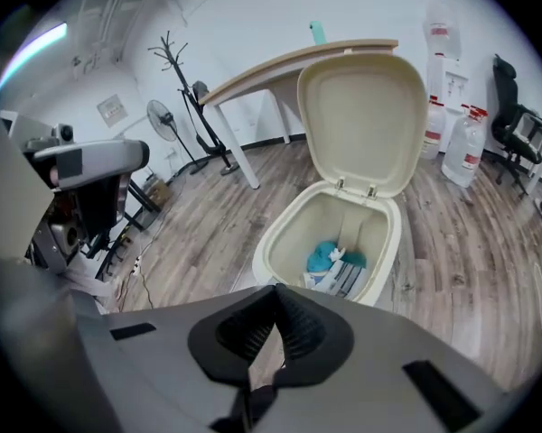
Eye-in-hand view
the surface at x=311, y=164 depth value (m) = 1.21
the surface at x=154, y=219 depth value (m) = 1.74
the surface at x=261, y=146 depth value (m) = 2.04
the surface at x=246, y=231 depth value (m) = 0.93
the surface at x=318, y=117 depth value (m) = 0.23
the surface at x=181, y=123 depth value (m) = 2.18
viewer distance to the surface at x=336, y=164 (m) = 0.28
